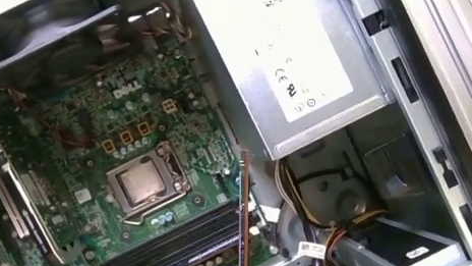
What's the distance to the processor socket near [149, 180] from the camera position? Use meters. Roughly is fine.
0.37m
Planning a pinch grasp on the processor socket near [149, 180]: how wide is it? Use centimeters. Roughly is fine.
7cm
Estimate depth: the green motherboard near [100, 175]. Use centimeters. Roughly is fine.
38cm
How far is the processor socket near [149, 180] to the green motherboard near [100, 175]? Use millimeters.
47mm
